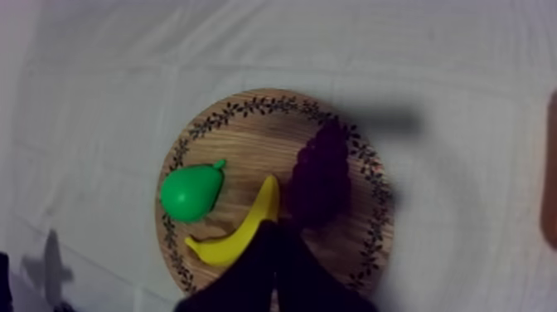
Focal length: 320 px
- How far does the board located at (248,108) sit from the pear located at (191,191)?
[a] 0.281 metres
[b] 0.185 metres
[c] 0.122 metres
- c
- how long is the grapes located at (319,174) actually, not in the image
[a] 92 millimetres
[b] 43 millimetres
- a
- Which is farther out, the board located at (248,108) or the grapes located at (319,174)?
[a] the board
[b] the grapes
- a
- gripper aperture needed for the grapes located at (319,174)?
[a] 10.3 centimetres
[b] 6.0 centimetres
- b
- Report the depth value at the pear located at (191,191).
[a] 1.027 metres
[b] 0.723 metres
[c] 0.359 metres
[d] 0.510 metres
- c
